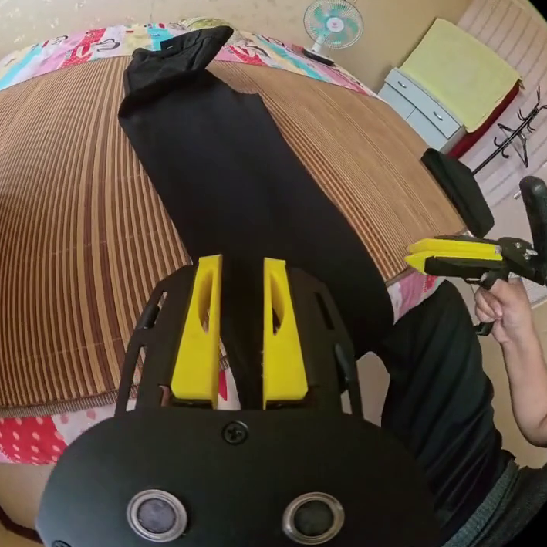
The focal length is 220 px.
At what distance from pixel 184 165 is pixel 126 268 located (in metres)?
0.177

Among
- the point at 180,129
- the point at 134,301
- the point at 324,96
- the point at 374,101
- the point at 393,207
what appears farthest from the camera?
the point at 374,101

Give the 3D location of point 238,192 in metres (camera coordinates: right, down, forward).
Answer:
(-0.048, -0.114, 0.290)

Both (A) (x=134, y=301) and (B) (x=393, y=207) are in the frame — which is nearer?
(A) (x=134, y=301)

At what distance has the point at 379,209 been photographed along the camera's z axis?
0.428 m

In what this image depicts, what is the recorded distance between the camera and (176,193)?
26.2 centimetres

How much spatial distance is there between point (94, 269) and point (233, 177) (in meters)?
0.224

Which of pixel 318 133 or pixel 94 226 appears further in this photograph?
pixel 318 133

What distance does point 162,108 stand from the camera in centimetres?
31.2

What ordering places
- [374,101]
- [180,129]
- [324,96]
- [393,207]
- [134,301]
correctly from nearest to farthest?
[134,301] → [180,129] → [393,207] → [324,96] → [374,101]

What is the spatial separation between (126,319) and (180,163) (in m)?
0.233

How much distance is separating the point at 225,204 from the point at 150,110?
0.279 m

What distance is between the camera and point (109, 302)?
18.3 centimetres

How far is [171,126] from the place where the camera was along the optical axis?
30.1 cm

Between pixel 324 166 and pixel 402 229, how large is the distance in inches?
8.59

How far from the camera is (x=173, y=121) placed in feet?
1.003

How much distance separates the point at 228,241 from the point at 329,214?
17.7 cm

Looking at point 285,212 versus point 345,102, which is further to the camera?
point 345,102

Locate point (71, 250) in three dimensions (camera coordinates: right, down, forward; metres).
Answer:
(-0.231, -0.025, 0.180)

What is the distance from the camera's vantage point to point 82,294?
171 mm

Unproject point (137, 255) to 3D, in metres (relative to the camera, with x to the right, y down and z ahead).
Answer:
(-0.152, -0.019, 0.214)

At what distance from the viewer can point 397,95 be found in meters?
1.698

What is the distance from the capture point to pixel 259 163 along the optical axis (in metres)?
0.323
